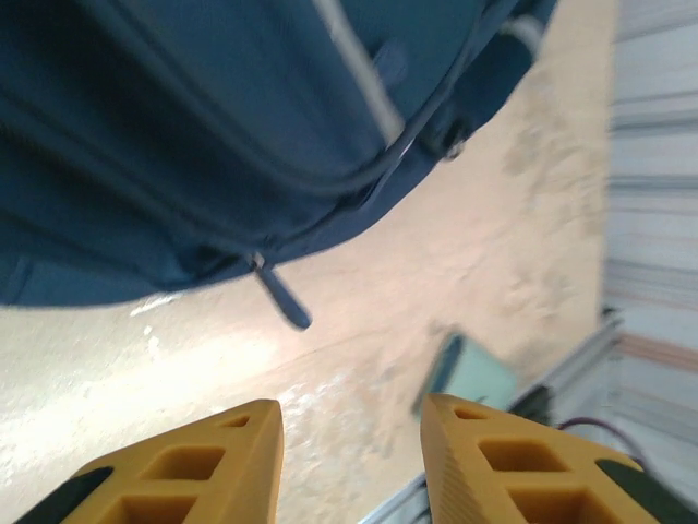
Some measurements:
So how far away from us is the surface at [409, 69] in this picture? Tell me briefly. Roughly 6.2 inches from the viewpoint.
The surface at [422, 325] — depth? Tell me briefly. Looks like 12.9 inches.
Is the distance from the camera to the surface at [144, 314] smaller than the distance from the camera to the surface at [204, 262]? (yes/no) No.
